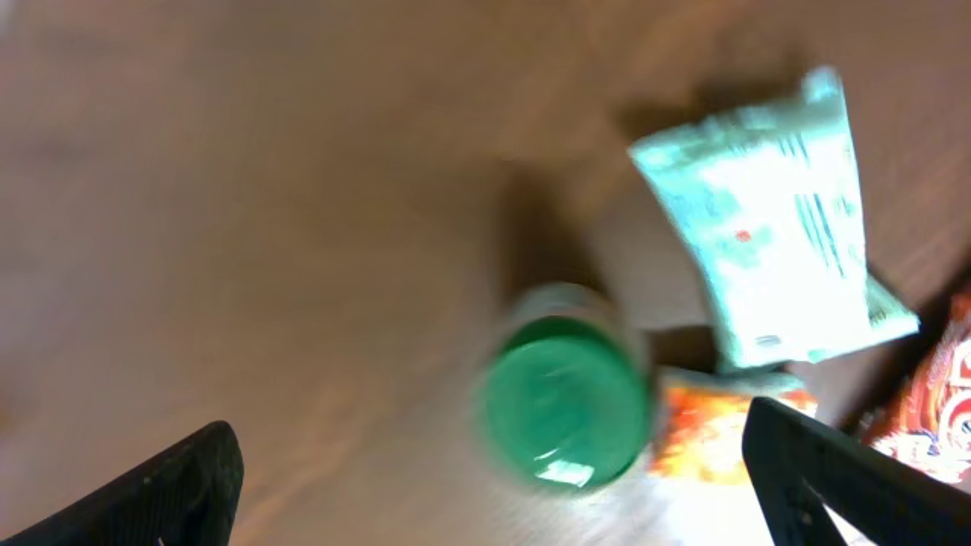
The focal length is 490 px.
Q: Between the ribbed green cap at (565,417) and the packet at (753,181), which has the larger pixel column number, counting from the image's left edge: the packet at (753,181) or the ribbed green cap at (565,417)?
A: The packet.
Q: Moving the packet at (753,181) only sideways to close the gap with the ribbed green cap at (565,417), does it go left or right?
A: Left.
